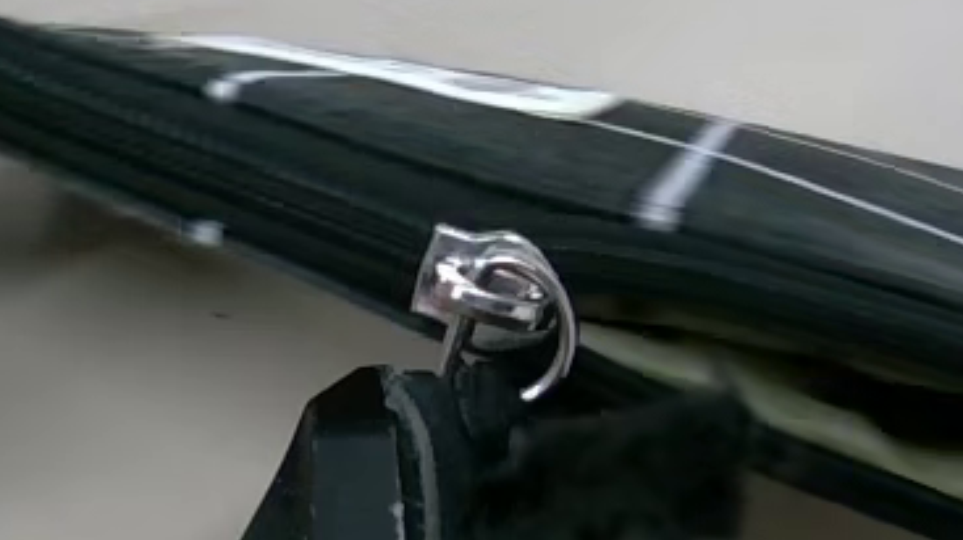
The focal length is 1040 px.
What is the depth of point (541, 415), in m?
0.084
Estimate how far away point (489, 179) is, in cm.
9.5
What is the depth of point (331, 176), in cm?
9.8
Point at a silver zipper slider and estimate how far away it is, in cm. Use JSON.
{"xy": [486, 292], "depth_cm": 8.5}
